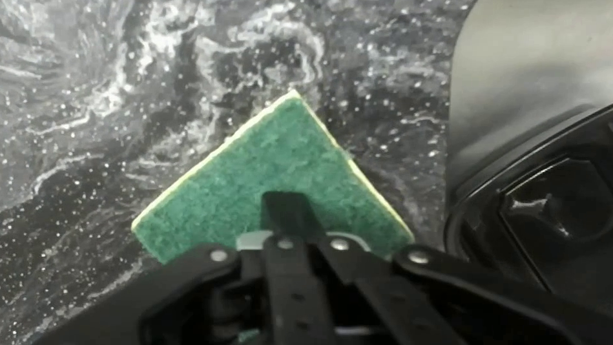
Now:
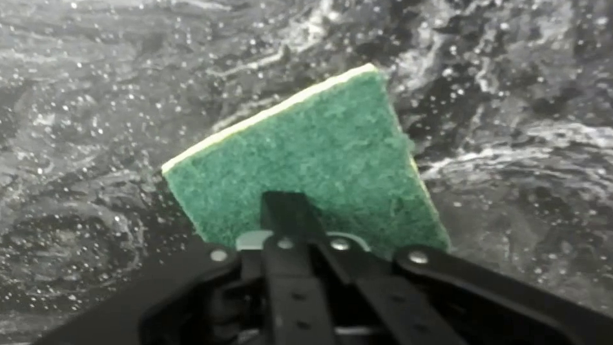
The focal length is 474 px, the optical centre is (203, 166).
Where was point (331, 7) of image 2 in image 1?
[126, 80]
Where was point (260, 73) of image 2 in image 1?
[72, 133]
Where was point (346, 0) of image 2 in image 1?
[137, 75]
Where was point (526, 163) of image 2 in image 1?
hidden
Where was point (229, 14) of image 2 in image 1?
[40, 81]
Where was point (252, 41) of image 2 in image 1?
[63, 105]
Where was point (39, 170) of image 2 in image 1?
out of view
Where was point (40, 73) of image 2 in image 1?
out of view
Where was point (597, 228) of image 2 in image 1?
hidden
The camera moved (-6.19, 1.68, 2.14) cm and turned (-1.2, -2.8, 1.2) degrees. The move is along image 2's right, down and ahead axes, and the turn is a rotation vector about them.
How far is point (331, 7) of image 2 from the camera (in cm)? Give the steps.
Match in image 1: (126, 80)
Lens distortion: small
Corrected for the turn = (126, 80) rotated by (1.2, 2.8, -1.2) degrees = (147, 72)
Shift in x = 147 − 331 = -184 px
Pixels from centre = 147 − 203 = -56 px
Depth = (focal length × move right − pixels from centre × move ahead) / shift = (474 × (-6.19) − (-56) × 2.14) / (-184) = (-2934.06 − (-119.84)) / (-184) = -2814.22 / (-184) = 15.3 cm
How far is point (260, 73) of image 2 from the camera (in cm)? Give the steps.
Match in image 1: (72, 133)
Lens distortion: small
Corrected for the turn = (72, 133) rotated by (1.2, 2.8, -1.2) degrees = (96, 126)
Shift in x = 96 − 260 = -164 px
Pixels from centre = 96 − 203 = -107 px
Depth = (focal length × move right − pixels from centre × move ahead) / shift = (474 × (-6.19) − (-107) × 2.14) / (-164) = (-2934.06 − (-228.98)) / (-164) = -2705.08 / (-164) = 16.5 cm
